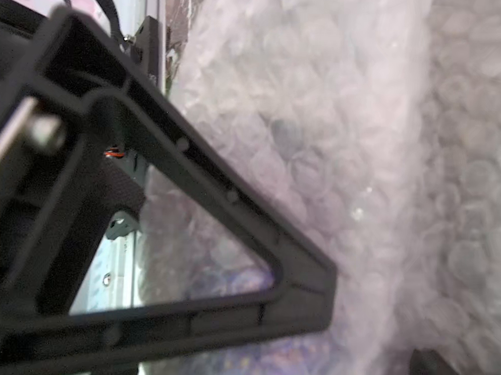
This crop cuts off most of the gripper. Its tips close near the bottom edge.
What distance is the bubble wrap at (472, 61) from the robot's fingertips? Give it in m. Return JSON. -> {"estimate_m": 0.106}
